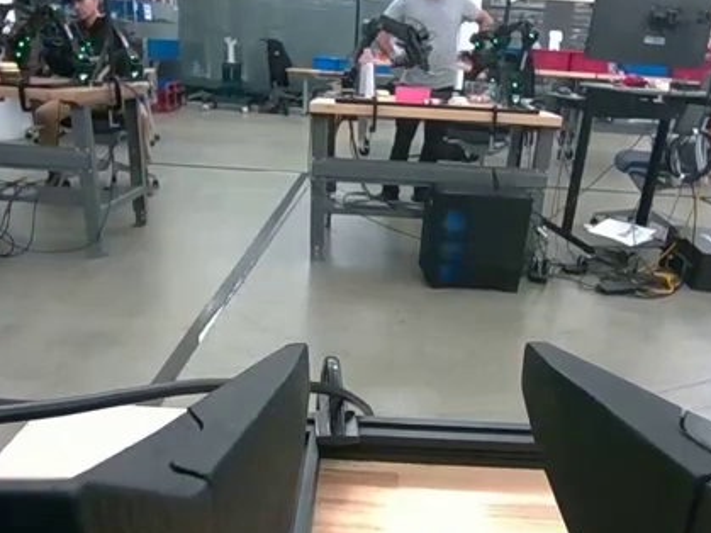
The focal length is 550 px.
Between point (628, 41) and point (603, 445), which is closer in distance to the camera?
point (603, 445)

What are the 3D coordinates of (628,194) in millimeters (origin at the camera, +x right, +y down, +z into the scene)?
(1967, -519, 3881)

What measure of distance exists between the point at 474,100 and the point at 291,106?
3.11m

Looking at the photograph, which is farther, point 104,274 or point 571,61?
point 571,61

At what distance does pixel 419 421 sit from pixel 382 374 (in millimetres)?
1627

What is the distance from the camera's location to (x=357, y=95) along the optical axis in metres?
2.45

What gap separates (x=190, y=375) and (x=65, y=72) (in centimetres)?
190.7

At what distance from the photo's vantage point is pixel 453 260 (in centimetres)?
259.7

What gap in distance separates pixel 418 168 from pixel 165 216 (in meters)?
1.76

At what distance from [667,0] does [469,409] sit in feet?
7.06

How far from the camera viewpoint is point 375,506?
11.85 inches

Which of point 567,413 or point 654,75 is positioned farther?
point 654,75

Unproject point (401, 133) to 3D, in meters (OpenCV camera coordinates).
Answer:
(0.235, -0.678, 2.795)

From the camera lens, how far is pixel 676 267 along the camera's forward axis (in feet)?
9.79

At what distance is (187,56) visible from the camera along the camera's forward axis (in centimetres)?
505.6

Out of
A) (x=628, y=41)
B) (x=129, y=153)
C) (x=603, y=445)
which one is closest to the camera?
(x=603, y=445)

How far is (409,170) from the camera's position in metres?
2.54

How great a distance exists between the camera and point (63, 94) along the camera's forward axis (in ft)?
8.42

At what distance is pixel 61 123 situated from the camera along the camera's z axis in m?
2.83

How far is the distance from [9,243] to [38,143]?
53.9 centimetres

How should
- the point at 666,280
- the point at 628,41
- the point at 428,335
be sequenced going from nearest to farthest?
the point at 428,335 < the point at 628,41 < the point at 666,280

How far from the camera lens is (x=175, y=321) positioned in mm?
2229

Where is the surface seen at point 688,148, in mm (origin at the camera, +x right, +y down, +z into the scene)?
(1843, -653, 2968)
